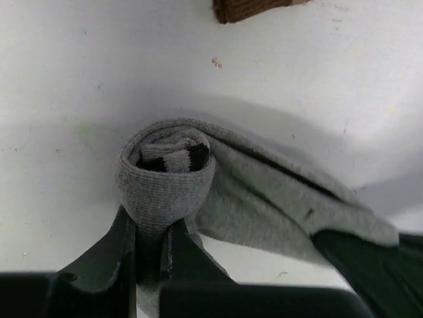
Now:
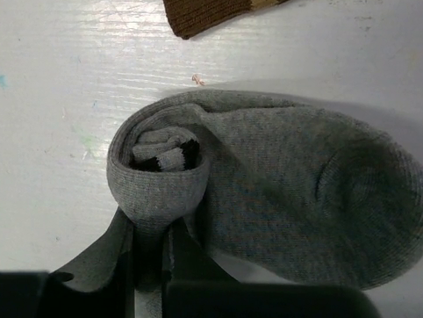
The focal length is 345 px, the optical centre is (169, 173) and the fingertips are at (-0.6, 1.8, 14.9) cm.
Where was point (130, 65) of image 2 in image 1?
[151, 43]
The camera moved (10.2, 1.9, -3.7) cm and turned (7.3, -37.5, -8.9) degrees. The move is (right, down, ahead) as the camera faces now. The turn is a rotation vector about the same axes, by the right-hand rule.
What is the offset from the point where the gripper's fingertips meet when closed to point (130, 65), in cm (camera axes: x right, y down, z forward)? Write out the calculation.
In image 1: (151, 43)
Lens distortion: small
Corrected for the turn = (151, 43) rotated by (-7.3, 37.5, 8.9) degrees = (424, 88)
Parallax in x = 424 - 130 = 294 px
Pixels from centre = 424 - 169 = 255 px
Depth = (focal length * move right - pixels from centre * move ahead) / parallax = (345 * 10.2 - 255 * (-3.7)) / 294 = (3519 - (-943.5)) / 294 = 4462.5 / 294 = 15.2 cm
Right of the camera = (x - centre x) * depth / focal length = (130 - 169) * 15.2 / 345 = -1.7 cm
Down from the camera = (y - centre y) * depth / focal length = (65 - 173) * 15.2 / 345 = -4.8 cm
From the fingertips = (right, down, depth) - fingertips = (-1.7, -4.8, 15.2) - (-0.6, 1.8, 14.9) = (-1.1, -6.6, 0.3) cm
Between the fingers? no
